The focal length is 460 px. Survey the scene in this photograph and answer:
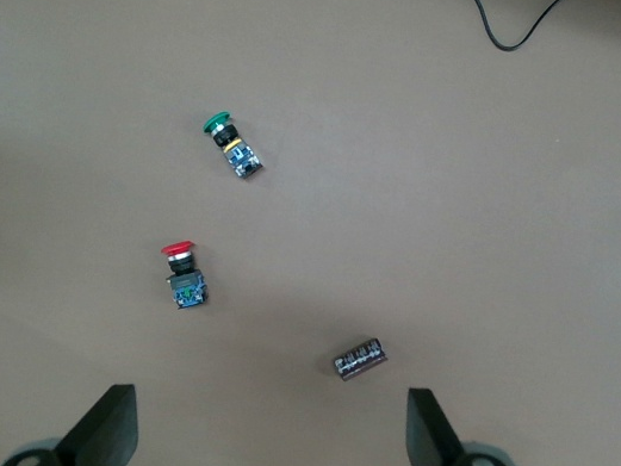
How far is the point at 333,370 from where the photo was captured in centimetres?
58.7

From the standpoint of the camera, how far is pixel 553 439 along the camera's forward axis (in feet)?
1.92

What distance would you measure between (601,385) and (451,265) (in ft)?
0.81

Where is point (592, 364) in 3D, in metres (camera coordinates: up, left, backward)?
(-0.166, -0.358, -0.582)

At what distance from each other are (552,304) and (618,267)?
0.09 metres

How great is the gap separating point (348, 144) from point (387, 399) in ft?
1.07

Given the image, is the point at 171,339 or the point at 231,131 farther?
the point at 171,339

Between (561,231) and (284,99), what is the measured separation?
0.39 meters

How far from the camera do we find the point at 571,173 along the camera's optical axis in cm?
57.5

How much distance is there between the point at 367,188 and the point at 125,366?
1.263ft

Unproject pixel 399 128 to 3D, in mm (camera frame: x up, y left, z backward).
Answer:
(131, -111, -576)

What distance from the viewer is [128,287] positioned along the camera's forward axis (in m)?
0.59

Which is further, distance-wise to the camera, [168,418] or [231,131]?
[168,418]

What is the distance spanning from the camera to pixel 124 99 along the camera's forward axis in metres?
0.58

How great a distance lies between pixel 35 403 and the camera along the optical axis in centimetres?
59.4

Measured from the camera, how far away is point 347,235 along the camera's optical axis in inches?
22.90

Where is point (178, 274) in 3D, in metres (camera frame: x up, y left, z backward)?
(-0.051, 0.162, -0.563)

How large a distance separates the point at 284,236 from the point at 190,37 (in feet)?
0.91

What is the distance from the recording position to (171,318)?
0.59 metres

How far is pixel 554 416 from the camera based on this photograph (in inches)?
23.04
